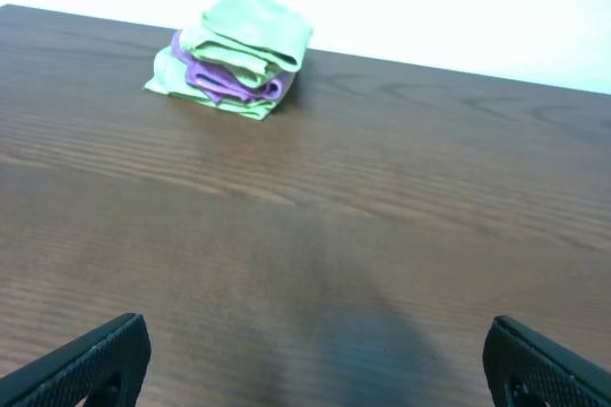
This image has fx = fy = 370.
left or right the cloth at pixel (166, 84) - left
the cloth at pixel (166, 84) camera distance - 42 cm
